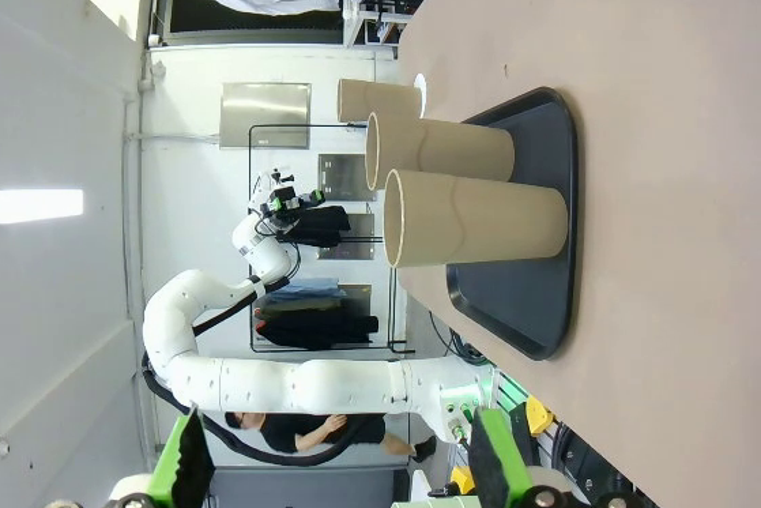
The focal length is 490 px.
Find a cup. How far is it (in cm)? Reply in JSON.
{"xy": [441, 218], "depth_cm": 38.9}
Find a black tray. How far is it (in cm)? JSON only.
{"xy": [520, 300], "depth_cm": 50.9}
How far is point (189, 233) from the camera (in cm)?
420.4
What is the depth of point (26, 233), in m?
2.38
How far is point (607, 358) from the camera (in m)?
0.35
